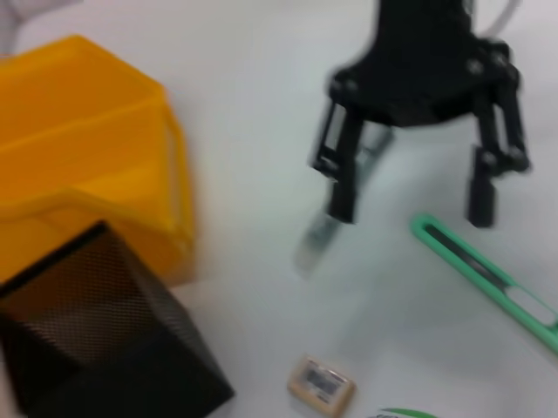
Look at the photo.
Could you check which is nearer to the camera, the spot at pixel (113, 367) or the spot at pixel (68, 77)?
the spot at pixel (113, 367)

How far are the spot at pixel (261, 385) and the spot at pixel (68, 77) from each other?
24.7 centimeters

I'm trying to tell which is farther from the camera, the spot at pixel (261, 385) or the spot at pixel (238, 154).
the spot at pixel (238, 154)

distance the spot at pixel (113, 367) and the spot at pixel (94, 111)
23.1 centimeters

